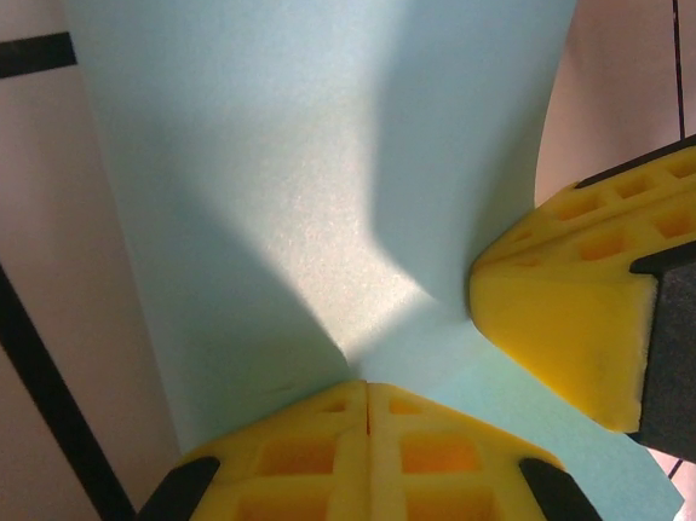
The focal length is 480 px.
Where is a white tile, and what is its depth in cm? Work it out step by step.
Location: (44, 207)
Opposite edges: (9, 79), (109, 459)
Size in pixels = sqrt((109 - 9)^2 + (459 - 79)^2) = 393 px
True size ≈ 5.3 cm
Distance from the camera = focal length * true size / size in pixels = 480 * 5.3 / 393 = 6.5 cm
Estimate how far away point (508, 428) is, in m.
0.123
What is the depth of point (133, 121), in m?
0.064
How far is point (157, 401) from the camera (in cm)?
7.2
